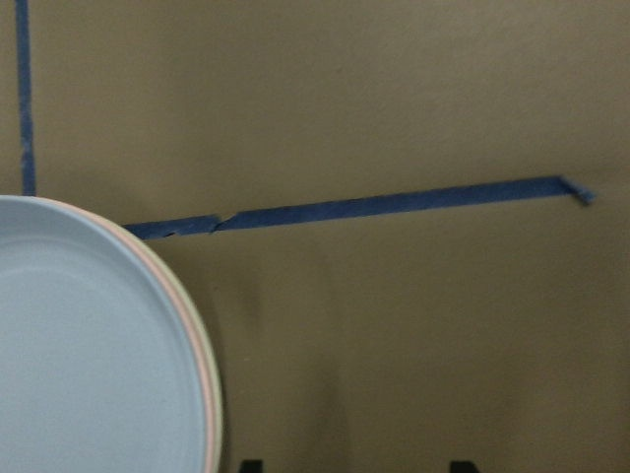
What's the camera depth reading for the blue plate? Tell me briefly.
The distance from the camera to the blue plate is 261 millimetres.
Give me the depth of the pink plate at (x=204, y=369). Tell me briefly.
The pink plate at (x=204, y=369) lies at roughly 222 millimetres from the camera.
